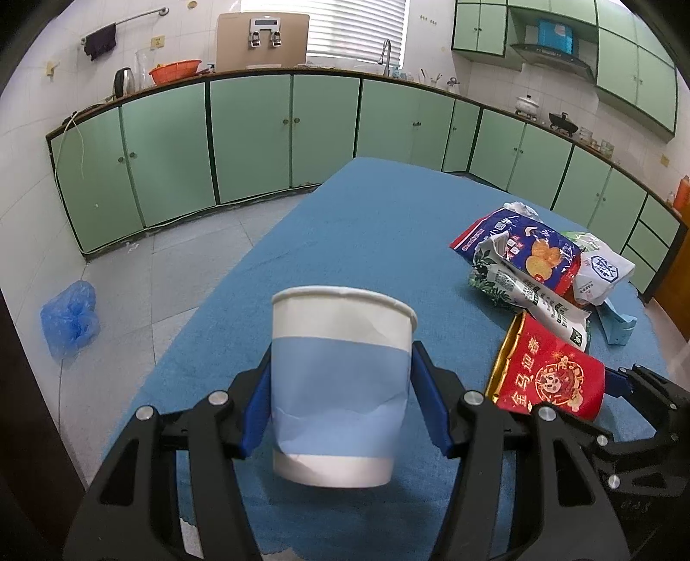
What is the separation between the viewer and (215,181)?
1209mm

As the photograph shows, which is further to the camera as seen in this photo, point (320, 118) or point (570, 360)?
point (320, 118)

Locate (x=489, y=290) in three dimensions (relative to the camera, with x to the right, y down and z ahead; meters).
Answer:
(0.119, 0.005, 0.201)

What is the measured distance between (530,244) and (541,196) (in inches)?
86.00

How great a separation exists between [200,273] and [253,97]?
35.32 inches

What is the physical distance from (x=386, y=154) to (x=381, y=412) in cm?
185.1

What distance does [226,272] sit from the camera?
100.4cm

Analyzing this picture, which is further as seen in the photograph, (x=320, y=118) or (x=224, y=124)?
(x=320, y=118)

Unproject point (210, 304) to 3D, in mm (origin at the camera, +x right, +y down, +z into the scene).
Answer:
(-109, 16, 192)

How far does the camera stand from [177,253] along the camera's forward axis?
42.39 inches

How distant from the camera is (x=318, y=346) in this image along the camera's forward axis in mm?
91

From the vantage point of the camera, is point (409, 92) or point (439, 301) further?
point (409, 92)

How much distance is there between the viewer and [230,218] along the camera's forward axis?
1.326 m

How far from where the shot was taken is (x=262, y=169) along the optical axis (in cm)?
132.2

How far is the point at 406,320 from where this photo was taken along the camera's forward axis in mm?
106

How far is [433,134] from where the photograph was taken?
1770mm

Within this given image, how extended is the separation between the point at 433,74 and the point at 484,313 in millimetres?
2796

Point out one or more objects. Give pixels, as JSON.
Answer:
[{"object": "orange plastic colander", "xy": [174, 71]}]
